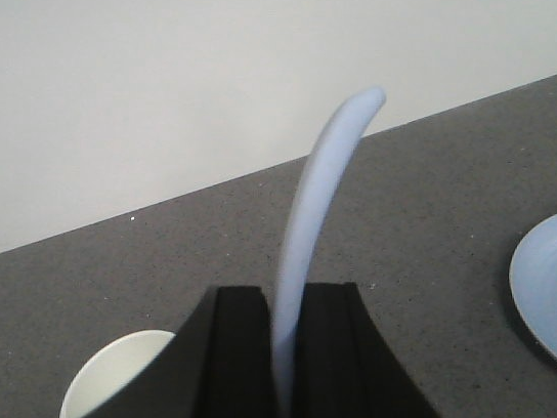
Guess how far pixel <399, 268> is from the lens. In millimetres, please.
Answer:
Its depth is about 523 millimetres.
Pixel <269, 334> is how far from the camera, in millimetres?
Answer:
I'd estimate 102 millimetres.
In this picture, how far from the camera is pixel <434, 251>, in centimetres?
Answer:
Maybe 53 centimetres.
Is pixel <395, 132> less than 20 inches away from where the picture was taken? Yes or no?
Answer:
No.
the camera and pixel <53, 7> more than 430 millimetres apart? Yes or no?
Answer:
Yes.
